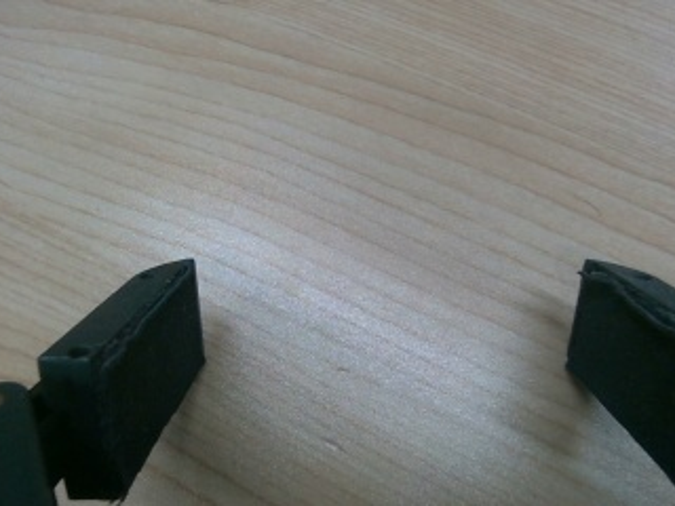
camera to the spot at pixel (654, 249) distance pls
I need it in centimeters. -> Maybe 10.8 centimeters.
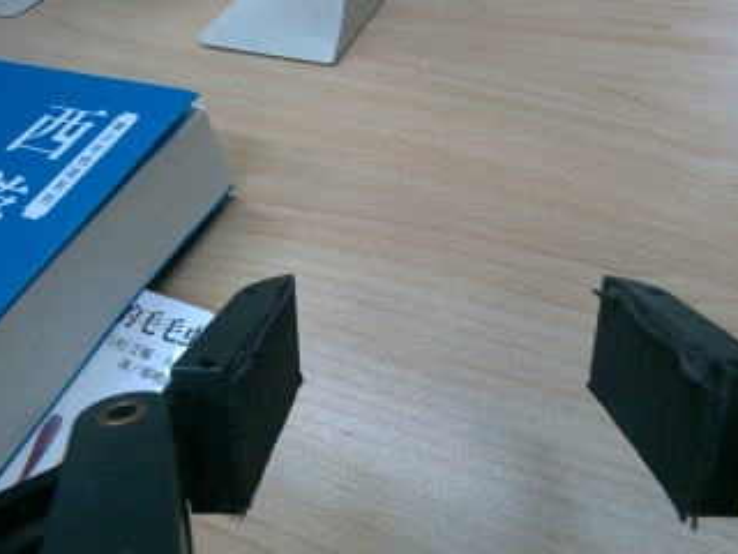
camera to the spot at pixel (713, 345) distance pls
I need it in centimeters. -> Maybe 6.6 centimeters.
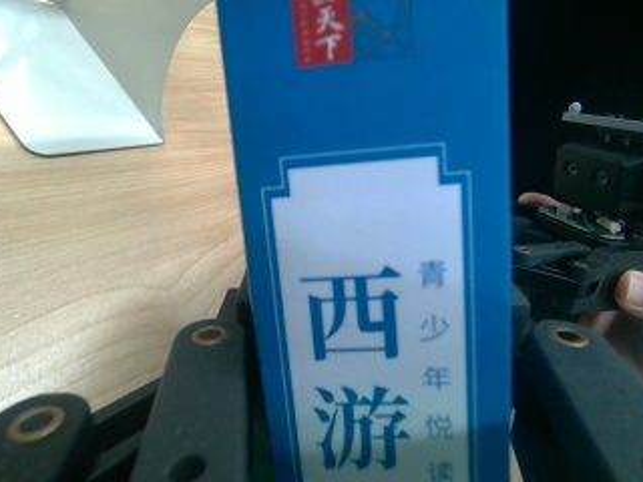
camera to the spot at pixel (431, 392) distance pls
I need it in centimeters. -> Maybe 6.3 centimeters.
